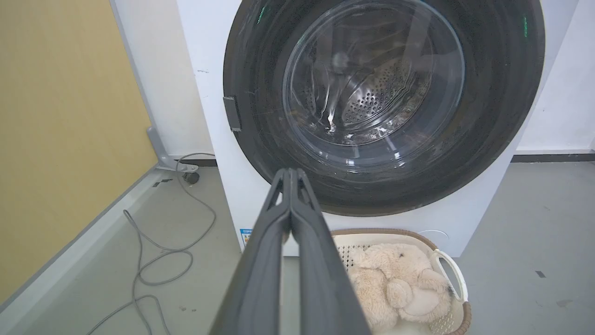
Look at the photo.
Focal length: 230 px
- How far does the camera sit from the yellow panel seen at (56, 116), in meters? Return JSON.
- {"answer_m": 0.643}
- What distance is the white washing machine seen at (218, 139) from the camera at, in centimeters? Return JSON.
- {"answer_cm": 46.2}
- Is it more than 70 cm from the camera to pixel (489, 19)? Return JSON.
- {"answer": false}
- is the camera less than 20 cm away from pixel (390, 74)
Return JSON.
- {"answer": false}
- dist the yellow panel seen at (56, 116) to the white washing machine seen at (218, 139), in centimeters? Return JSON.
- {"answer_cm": 59.1}
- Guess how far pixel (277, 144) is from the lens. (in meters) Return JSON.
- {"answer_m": 0.447}
